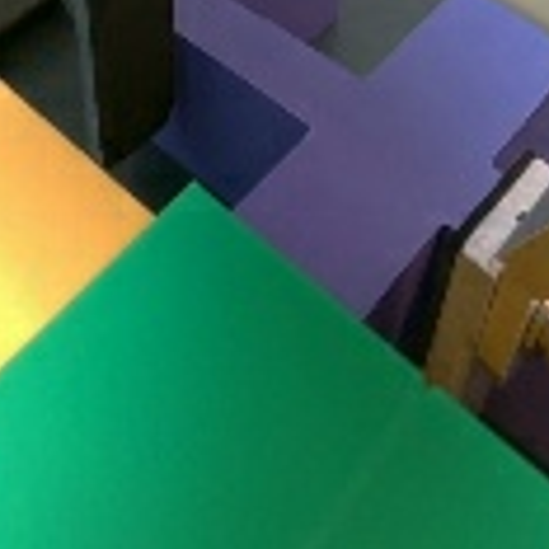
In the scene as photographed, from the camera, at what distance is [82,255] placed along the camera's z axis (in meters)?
0.096

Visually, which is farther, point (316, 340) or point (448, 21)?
point (448, 21)

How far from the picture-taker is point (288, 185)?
0.143m

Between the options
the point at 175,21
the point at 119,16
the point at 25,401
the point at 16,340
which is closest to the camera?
the point at 25,401

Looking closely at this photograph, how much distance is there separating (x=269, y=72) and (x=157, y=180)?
0.041 metres

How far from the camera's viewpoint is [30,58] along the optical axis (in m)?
0.215

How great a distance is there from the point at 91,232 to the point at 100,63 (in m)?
0.056

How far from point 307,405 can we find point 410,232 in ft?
0.293

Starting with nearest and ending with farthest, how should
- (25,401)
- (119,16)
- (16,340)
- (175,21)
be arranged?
(25,401), (16,340), (119,16), (175,21)

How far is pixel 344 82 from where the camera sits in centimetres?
16.0

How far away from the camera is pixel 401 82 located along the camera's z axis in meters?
0.160

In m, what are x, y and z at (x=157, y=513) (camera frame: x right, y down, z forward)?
(-0.008, 0.012, 0.046)

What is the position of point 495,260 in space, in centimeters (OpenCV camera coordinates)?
(3.0, -0.1, 10.3)

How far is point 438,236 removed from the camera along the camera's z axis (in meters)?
0.139

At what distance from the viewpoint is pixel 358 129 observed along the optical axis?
0.152 m

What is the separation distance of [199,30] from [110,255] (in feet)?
0.272

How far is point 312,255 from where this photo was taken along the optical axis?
0.133 m

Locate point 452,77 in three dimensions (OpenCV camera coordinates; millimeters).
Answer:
(37, -30, 162)

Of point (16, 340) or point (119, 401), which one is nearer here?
point (119, 401)

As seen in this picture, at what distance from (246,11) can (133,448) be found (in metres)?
0.136

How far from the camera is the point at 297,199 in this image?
14.1cm

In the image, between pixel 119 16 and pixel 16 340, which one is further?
pixel 119 16
